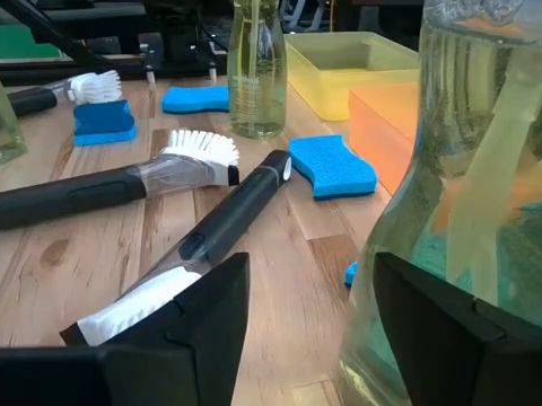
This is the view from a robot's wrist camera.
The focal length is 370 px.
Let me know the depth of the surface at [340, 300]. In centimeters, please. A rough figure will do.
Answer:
26
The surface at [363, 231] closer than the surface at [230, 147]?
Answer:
Yes
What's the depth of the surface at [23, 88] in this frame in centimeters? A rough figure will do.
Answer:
62
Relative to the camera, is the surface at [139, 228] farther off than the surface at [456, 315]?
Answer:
Yes
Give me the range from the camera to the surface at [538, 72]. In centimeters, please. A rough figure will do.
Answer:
8
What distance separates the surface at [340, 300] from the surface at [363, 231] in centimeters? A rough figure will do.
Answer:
8
